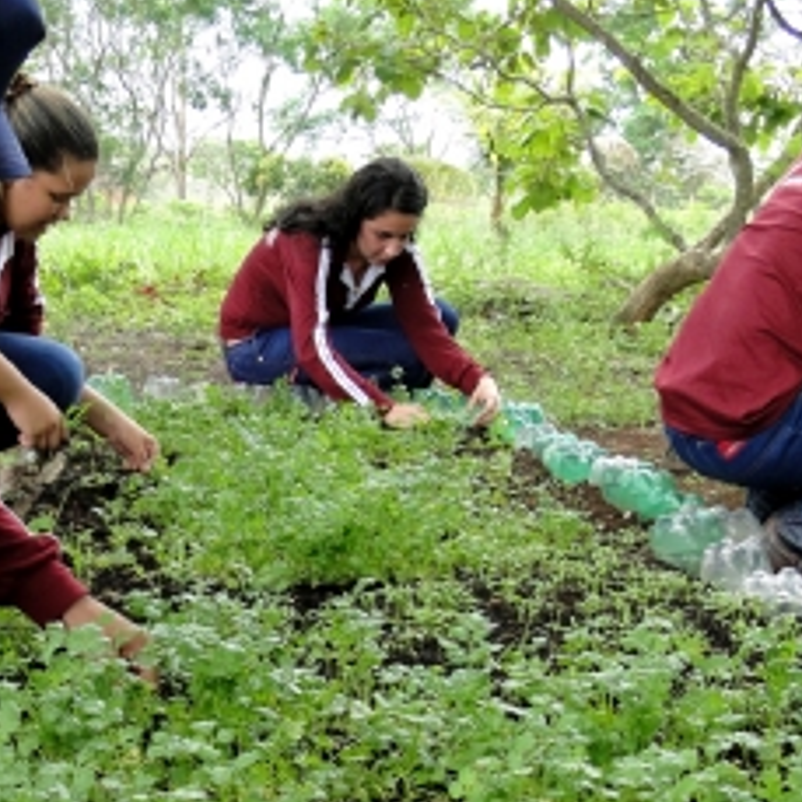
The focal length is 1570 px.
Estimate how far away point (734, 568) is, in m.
3.959
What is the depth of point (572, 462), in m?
5.203
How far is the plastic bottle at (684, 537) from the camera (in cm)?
419.9
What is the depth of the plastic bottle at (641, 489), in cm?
473.0
